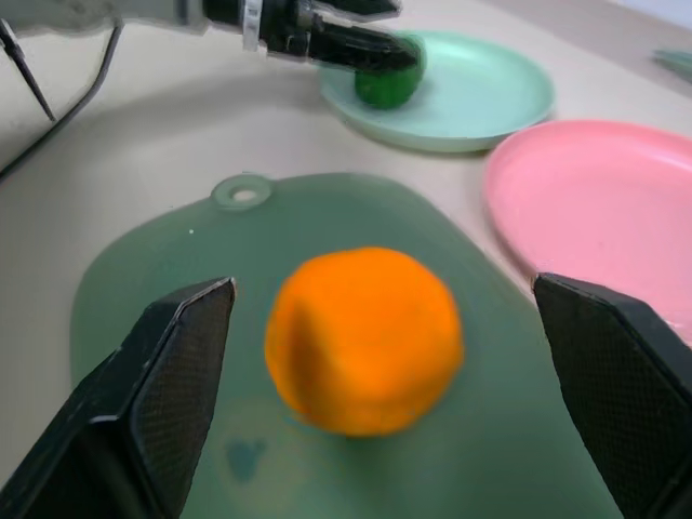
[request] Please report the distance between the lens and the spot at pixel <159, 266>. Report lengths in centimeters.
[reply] Close to 23.0 centimeters.
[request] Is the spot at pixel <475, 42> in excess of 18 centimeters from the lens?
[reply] yep
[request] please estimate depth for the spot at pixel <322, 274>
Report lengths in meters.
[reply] The spot at pixel <322, 274> sits about 0.153 meters away.
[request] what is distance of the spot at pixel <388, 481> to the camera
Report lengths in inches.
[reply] 6.1 inches, roughly.
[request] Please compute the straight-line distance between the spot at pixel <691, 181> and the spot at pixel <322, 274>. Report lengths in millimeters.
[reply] It comes to 281 millimeters.
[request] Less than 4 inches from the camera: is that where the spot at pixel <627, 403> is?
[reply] yep
